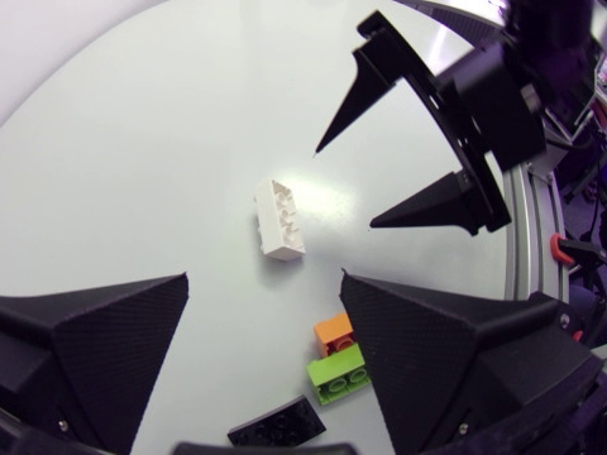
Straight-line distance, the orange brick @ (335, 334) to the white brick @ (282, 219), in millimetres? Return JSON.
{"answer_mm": 99}
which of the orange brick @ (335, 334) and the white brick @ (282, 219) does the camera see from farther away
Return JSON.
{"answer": "white brick"}
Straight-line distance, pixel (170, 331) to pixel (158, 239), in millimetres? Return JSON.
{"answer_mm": 171}
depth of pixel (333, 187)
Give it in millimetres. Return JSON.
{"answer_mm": 280}
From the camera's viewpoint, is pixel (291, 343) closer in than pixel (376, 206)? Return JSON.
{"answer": true}
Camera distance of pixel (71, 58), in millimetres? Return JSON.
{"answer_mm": 404}
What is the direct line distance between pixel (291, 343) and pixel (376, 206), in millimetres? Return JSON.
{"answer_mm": 149}
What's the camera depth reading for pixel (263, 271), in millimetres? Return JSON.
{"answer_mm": 237}
